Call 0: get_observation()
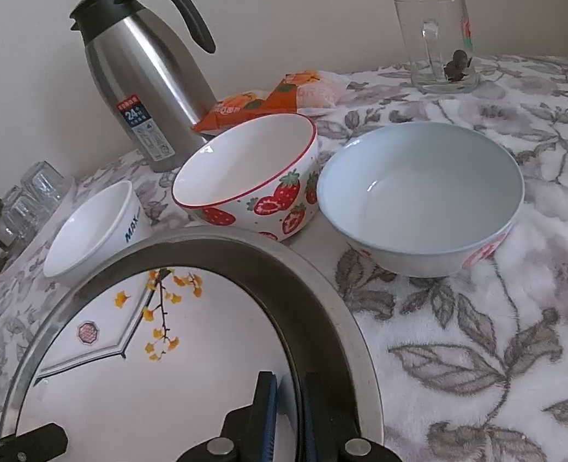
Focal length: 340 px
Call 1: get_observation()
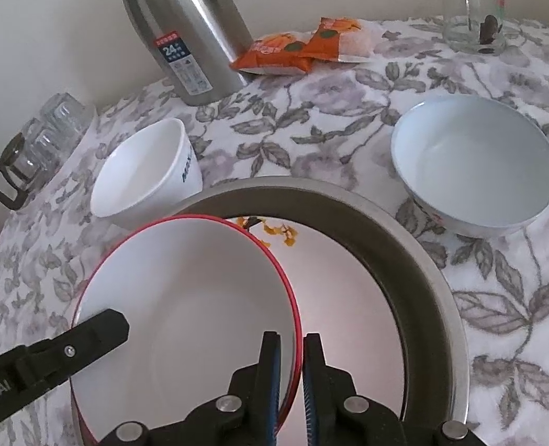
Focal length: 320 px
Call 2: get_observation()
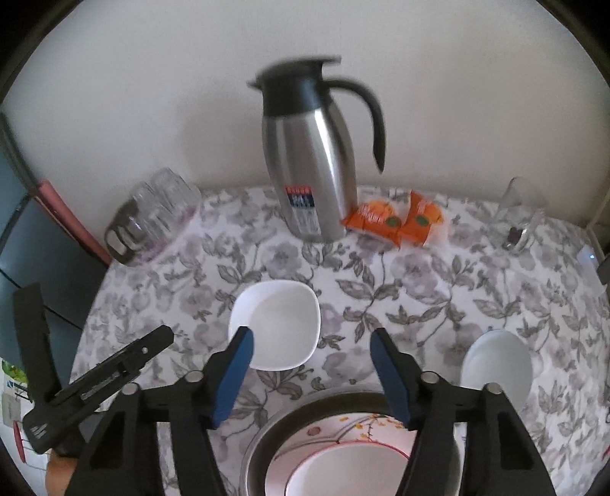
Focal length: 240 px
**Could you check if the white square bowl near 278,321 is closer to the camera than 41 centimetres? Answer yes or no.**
Yes

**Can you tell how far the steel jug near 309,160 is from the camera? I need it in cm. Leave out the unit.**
27.0

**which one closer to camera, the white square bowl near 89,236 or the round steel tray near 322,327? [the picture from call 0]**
round steel tray

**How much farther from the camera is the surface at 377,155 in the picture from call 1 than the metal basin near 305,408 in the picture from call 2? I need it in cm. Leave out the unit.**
5.4

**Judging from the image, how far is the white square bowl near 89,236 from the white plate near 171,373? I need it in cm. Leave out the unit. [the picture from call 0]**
23.6

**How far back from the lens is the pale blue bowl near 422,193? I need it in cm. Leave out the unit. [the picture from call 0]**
19.9

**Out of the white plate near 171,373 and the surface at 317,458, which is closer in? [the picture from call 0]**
surface at 317,458

